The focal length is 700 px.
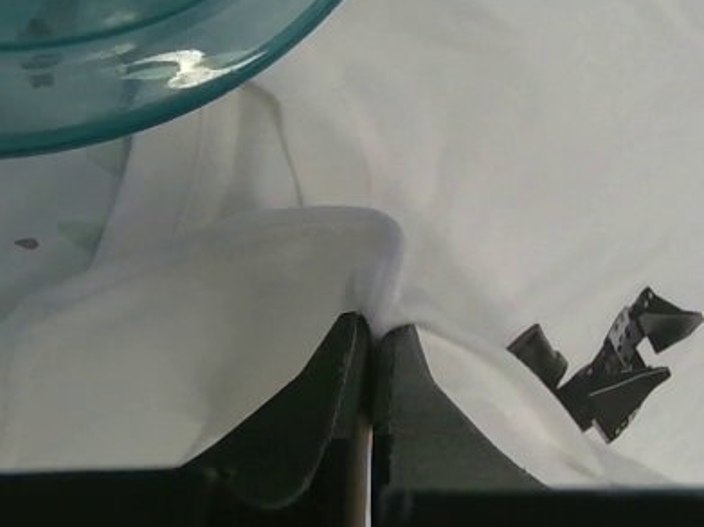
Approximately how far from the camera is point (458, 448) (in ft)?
0.265

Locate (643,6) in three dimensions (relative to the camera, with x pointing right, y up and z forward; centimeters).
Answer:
(11.3, 10.0, 25.7)

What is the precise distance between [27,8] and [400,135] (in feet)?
0.365

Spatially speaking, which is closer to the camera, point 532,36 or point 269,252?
point 269,252

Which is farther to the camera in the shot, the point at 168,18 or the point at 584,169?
the point at 584,169

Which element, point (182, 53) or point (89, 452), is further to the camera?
point (89, 452)

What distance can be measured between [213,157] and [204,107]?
0.015 meters

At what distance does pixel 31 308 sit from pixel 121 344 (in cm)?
2.6

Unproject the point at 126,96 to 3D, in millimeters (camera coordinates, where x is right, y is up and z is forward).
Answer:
(-56, 42, 178)

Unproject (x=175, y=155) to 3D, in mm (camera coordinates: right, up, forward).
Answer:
(-48, 30, 197)

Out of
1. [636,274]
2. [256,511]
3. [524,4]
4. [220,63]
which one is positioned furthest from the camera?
[636,274]

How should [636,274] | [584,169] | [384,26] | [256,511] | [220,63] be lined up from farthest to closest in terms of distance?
[636,274]
[584,169]
[384,26]
[220,63]
[256,511]

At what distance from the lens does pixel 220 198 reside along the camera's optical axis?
0.680ft

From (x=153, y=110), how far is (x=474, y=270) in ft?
0.433

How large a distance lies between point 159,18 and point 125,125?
0.029m

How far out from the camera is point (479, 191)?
250 millimetres

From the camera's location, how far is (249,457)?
0.259ft

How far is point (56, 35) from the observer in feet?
0.568

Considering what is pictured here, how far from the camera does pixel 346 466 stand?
3.09 inches

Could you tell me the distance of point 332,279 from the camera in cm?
22.4

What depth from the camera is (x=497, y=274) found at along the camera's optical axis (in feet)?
0.875

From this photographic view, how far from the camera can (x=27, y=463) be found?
0.681 feet

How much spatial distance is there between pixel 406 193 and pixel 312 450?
0.532ft
